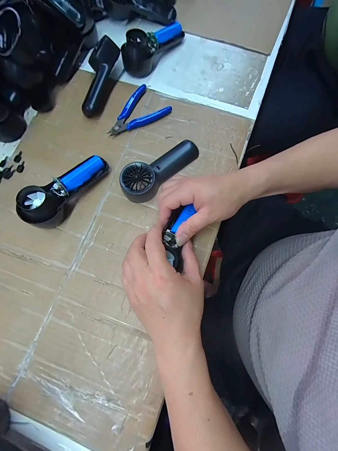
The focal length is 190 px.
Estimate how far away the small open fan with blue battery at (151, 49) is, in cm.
37.9
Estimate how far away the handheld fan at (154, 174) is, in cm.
32.4
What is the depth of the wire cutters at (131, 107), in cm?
35.9
